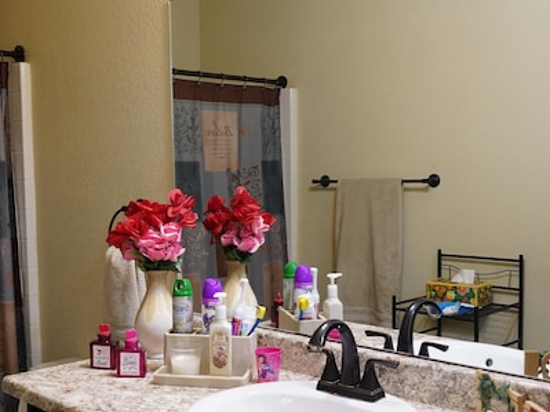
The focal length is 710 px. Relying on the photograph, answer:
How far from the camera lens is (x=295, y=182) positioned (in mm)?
1810

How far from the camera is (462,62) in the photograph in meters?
1.49

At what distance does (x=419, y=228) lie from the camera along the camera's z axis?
1.58 metres

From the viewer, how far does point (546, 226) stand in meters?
1.38

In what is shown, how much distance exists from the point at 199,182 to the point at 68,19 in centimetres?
83

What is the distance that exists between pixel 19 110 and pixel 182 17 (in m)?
0.87

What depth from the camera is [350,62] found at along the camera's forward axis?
1.68 m

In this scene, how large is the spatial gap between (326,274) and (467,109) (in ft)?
1.71

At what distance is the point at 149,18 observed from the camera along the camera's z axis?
2120mm

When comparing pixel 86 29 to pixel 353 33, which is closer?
pixel 353 33

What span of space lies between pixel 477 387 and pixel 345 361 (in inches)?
10.9

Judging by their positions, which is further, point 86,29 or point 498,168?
point 86,29

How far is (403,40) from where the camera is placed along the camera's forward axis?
158 cm

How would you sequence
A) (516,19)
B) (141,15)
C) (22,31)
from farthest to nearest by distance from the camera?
(22,31) → (141,15) → (516,19)

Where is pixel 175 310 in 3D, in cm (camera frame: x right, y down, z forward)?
(-25, 26, 176)

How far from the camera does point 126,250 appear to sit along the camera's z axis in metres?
1.81

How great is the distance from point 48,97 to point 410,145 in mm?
1457

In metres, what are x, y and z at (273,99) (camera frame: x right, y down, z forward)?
(0.00, -0.27, 1.85)

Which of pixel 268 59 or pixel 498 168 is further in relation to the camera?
pixel 268 59

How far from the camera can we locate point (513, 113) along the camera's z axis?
1.43 metres

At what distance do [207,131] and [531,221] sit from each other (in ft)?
3.13

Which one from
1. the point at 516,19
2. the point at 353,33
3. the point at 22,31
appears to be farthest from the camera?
the point at 22,31

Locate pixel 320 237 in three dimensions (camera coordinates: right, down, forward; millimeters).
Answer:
(112, 79, 1768)
